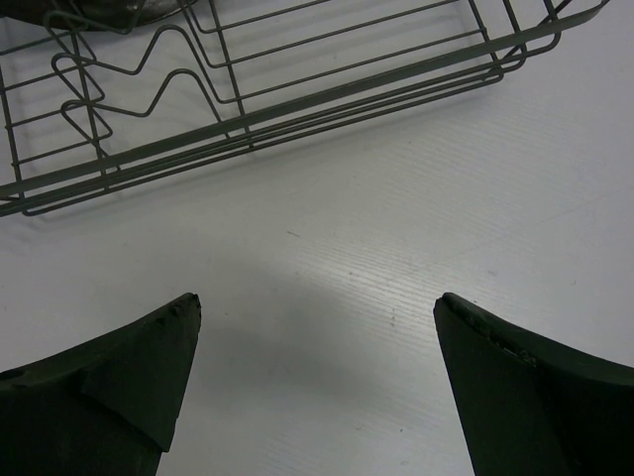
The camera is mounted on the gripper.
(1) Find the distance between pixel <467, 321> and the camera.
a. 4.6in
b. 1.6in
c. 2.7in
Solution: a. 4.6in
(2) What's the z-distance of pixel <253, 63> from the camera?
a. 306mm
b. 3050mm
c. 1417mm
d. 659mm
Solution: a. 306mm
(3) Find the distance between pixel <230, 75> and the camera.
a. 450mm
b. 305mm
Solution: b. 305mm
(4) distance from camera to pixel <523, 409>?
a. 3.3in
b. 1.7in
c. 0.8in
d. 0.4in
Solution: a. 3.3in
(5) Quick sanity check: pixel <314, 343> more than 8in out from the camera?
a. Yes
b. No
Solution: a. Yes
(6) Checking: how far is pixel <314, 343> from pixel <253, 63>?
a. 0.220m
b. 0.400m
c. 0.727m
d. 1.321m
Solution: a. 0.220m
